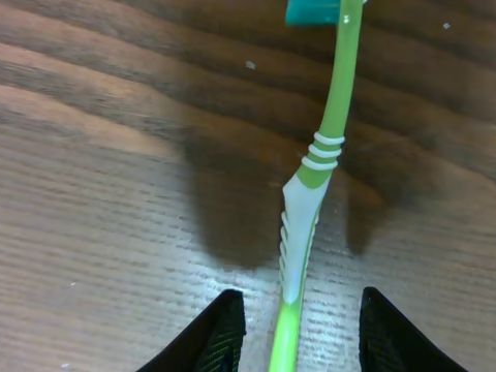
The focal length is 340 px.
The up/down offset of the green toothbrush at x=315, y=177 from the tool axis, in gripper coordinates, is 0.034 meters up.
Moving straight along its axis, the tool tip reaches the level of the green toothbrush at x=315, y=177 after 0.012 meters.
